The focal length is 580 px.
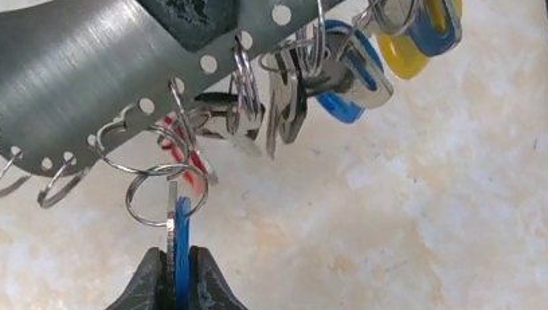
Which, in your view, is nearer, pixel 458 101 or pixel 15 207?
pixel 15 207

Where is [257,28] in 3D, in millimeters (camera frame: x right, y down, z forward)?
(-4, -26, 123)

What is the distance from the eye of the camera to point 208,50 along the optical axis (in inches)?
5.02

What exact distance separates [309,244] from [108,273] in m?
0.123

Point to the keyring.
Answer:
(180,285)

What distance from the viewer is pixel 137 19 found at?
130mm

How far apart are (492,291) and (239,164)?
17.3 centimetres

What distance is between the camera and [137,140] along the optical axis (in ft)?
1.159

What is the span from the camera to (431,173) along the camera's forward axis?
38.2cm

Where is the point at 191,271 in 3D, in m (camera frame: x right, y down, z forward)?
(-0.018, 0.025, 0.121)

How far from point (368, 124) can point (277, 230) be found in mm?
91

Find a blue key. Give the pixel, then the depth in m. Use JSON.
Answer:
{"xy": [181, 238], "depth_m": 0.126}

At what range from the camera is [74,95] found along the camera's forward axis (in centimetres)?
13.9

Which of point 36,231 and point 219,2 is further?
point 36,231

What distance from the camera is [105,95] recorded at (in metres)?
0.138

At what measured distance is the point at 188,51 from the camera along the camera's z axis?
0.130 m

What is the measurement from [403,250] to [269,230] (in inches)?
3.30

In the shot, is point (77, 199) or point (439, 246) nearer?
point (77, 199)

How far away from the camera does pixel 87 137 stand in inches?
5.70
